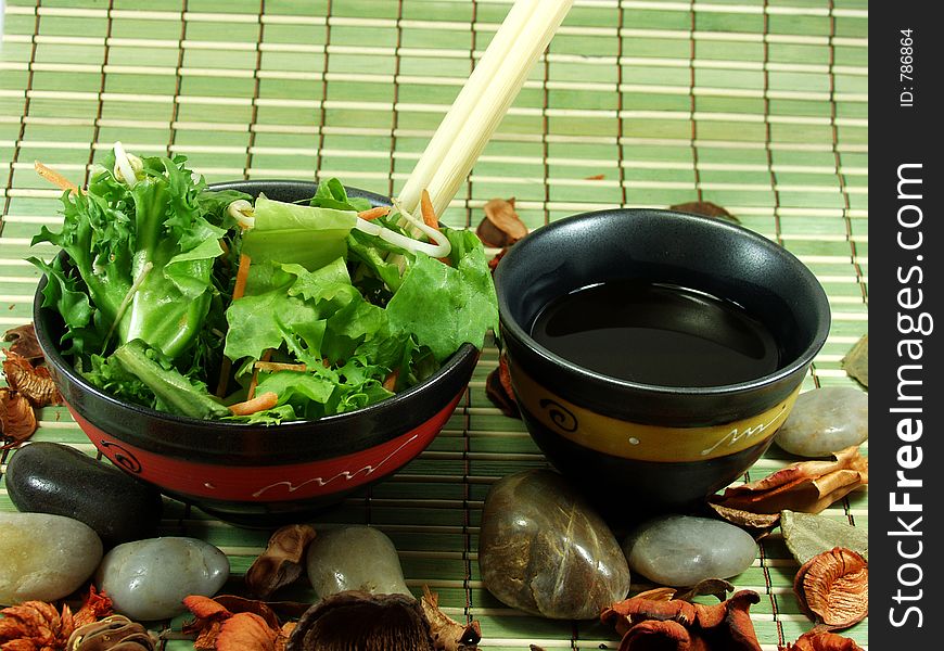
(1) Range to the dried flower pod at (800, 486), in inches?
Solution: 19.9 inches.
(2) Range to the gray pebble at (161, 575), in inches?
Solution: 18.0 inches.
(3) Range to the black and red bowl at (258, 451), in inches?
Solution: 17.3 inches.
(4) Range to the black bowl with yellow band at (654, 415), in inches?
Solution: 18.0 inches.
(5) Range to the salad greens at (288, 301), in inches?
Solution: 18.0 inches.
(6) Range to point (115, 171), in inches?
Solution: 18.5 inches.
